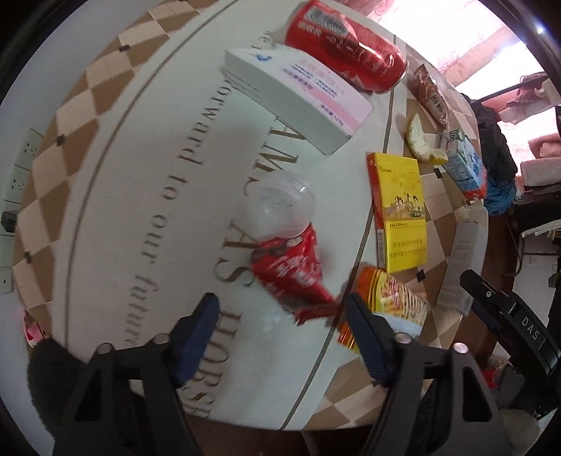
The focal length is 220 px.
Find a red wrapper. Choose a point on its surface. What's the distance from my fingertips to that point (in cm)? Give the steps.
Where the fingertips would meet: at (281, 294), depth ≈ 13.1 cm
Red wrapper: at (287, 266), depth ≈ 12.1 cm
Ahead = object depth - fingertip depth = 12.1 - 13.1 = -1.0 cm
Right of the fingertips ≈ 0.3 cm
Down from the fingertips ≈ -1.8 cm
Distance = sqrt(ahead^2 + right^2 + down^2) = sqrt((-1.0)^2 + 0.3^2 + (-1.8)^2) = 2.1 cm
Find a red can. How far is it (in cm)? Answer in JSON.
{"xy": [371, 62], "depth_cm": 12.2}
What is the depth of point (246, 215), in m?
0.14
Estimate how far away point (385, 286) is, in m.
0.15
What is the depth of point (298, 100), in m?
0.12
